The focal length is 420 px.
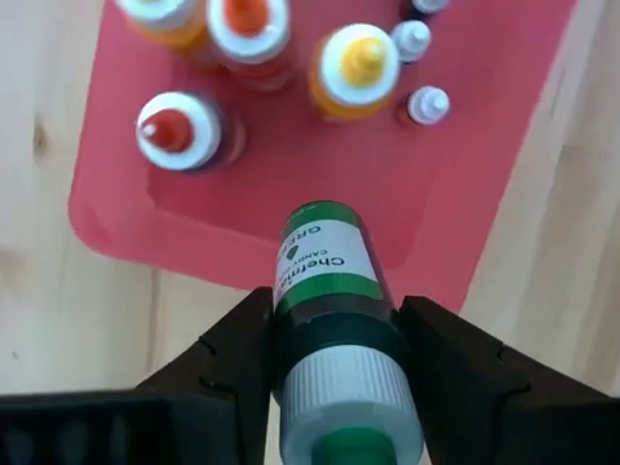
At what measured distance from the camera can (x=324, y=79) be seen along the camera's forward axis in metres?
0.154

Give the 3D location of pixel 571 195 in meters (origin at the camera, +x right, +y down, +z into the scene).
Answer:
(0.172, -0.024, 0.276)

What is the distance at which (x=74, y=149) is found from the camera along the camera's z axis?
0.858 ft

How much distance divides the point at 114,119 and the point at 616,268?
346 millimetres

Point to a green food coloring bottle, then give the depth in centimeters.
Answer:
[327, 279], 9.6 centimeters

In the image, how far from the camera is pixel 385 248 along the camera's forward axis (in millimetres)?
275

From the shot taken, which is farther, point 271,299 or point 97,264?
point 97,264

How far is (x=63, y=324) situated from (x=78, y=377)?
0.126 ft

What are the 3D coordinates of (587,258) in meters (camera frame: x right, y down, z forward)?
(0.188, 0.018, 0.284)

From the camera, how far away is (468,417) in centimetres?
6.7

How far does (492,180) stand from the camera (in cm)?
27.2

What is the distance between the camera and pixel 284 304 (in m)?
0.096

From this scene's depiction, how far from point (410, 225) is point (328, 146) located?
0.241ft

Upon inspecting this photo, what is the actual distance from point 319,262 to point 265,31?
89 millimetres

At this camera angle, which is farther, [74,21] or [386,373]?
[74,21]

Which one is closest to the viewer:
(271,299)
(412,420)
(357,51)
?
(412,420)

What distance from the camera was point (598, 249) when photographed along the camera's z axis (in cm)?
28.3

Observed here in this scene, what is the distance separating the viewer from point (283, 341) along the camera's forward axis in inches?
3.42
